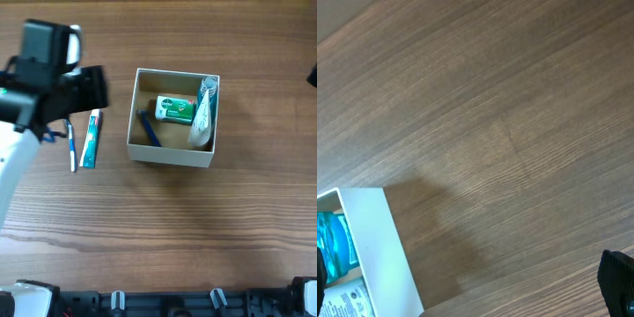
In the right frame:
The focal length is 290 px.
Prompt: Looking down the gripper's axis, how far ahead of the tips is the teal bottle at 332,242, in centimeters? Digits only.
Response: 16.5

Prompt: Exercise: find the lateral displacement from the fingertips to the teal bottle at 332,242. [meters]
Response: left 0.147

